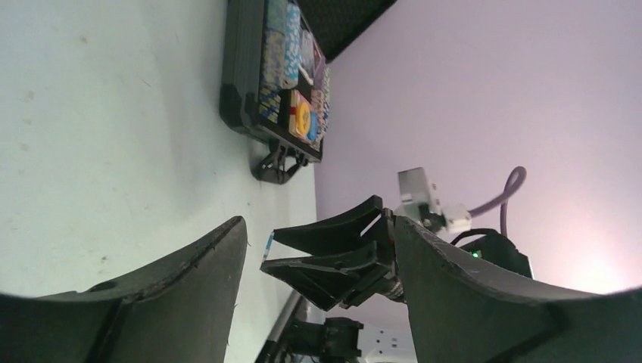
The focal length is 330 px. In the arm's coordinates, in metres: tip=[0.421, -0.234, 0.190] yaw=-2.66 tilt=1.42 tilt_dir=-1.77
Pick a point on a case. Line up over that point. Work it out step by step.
Case: at (246, 76)
Going straight down, the gripper lands at: (24, 214)
Offset right in the picture ~ 0.205 m
Offset up in the picture ~ 0.143 m
Picture right, in the arm's axes = (cos(yaw), sin(yaw)) = (cos(-2.66), sin(-2.66)) = (-0.886, -0.463)
Picture up, in the arm's axes = (-sin(yaw), cos(yaw)) = (0.463, -0.886)
Move = offset right * picture right + offset up * picture up = 0.205 * (-0.886, -0.463) + 0.143 * (0.463, -0.886) = (-0.115, -0.222) m
New position = tip + move = (0.421, -0.234) + (-0.115, -0.222) = (0.306, -0.456) m
Length of the move = sqrt((-0.115)**2 + (-0.222)**2) = 0.250 m
Lined up to begin with (within 0.02 m)? 0.250 >= 0.02, so no
